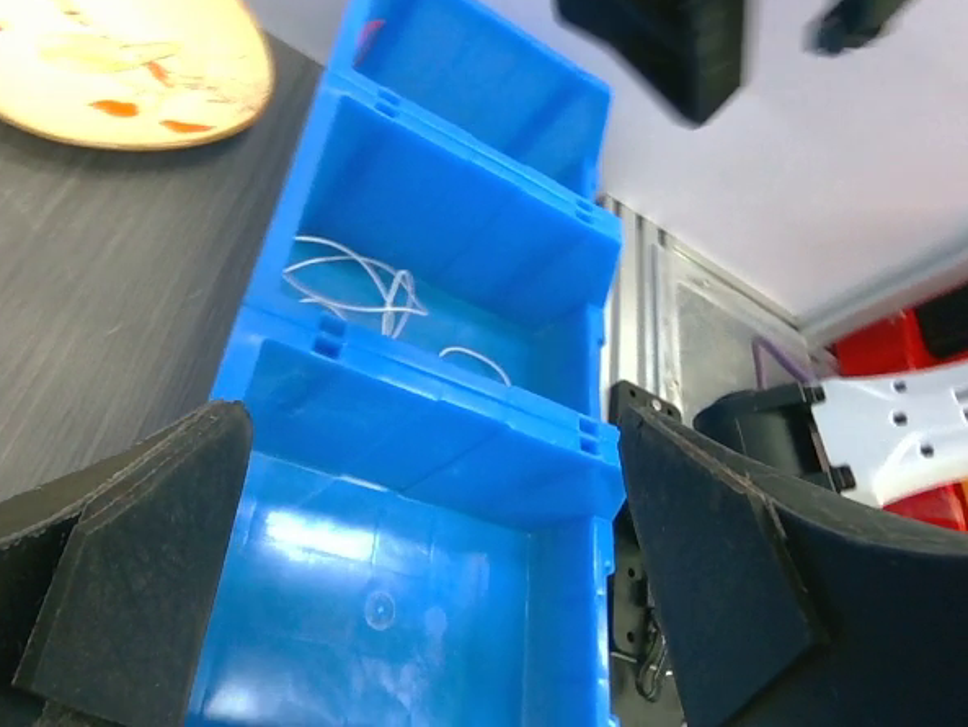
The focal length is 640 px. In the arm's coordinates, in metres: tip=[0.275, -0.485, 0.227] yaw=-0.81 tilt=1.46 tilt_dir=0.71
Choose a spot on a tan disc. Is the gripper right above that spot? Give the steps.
Tan disc: at (92, 44)
Going straight down, the gripper lands at: (229, 584)
Gap right in the image ≈ -0.140 m
Gap up in the image ≈ 0.292 m
Image right, in the arm's axes = (cos(yaw), sin(yaw)) = (cos(-0.81), sin(-0.81)) = (0.689, -0.724)
Image up, in the arm's axes = (-sin(yaw), cos(yaw)) = (0.724, 0.689)
Move = gap right * image right + gap up * image up = -0.140 * (0.689, -0.724) + 0.292 * (0.724, 0.689) = (0.115, 0.303) m
Target = tip + move = (0.275, -0.485) + (0.115, 0.303) = (0.390, -0.182) m
Length of the move = sqrt(0.115^2 + 0.303^2) = 0.324 m
Lined up (within 0.02 m)? 0.324 >= 0.02, so no
